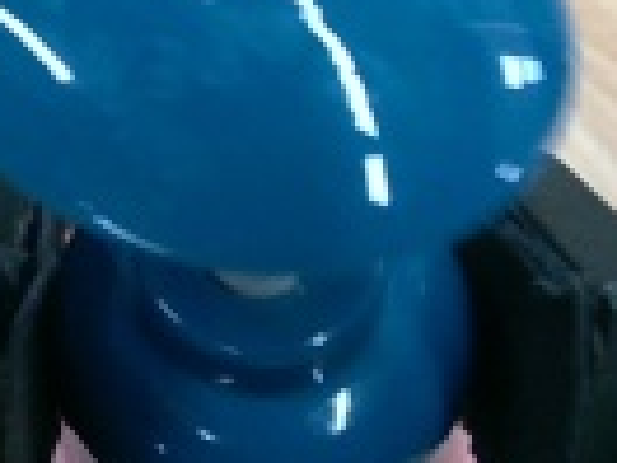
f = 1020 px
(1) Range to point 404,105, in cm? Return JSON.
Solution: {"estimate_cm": 5.9}
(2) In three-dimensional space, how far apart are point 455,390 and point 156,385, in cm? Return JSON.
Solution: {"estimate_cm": 2.6}
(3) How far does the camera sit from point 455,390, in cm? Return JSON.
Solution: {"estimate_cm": 9.1}
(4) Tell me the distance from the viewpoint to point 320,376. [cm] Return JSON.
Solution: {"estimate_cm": 8.2}
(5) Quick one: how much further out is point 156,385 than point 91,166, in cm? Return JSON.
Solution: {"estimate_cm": 2.3}
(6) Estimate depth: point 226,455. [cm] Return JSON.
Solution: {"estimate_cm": 8.1}
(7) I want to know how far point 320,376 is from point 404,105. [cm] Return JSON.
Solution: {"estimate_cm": 3.0}
